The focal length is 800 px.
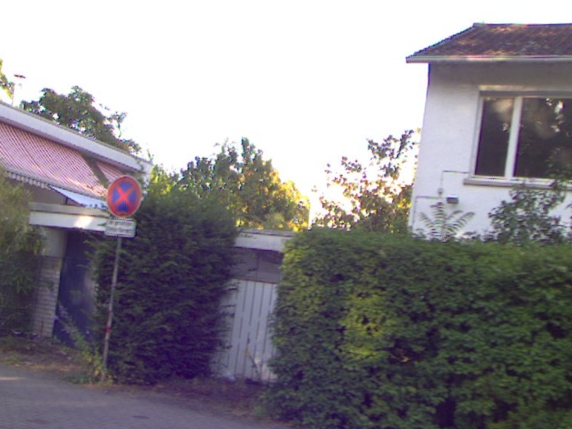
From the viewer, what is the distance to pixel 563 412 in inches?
362

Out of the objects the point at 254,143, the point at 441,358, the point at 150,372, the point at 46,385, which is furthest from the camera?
the point at 254,143

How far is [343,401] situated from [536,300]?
245 cm

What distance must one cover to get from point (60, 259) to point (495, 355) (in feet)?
30.1

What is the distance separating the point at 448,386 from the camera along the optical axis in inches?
360

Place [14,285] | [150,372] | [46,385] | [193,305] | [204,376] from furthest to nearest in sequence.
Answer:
1. [14,285]
2. [204,376]
3. [193,305]
4. [150,372]
5. [46,385]

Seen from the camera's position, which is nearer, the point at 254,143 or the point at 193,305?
the point at 193,305

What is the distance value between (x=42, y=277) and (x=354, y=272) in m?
7.91

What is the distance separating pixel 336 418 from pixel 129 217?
163 inches

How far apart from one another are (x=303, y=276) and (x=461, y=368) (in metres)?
2.13

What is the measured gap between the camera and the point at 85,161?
27922 mm

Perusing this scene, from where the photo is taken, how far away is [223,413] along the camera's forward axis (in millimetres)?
10095

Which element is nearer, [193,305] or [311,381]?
[311,381]

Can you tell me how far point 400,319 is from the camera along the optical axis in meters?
10.4

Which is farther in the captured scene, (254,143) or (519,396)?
(254,143)

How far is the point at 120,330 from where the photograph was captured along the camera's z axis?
11.3 meters

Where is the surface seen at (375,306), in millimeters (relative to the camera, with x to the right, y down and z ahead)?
(1053, 1066, 9509)

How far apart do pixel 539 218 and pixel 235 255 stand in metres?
5.02

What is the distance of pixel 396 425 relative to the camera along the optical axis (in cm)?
914

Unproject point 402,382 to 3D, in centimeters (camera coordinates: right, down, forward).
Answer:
(139, 194, 954)

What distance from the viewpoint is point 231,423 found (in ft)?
30.9

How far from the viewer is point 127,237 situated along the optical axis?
11311 millimetres

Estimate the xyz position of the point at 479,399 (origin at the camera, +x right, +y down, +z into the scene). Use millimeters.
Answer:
(2165, 2003, 8961)
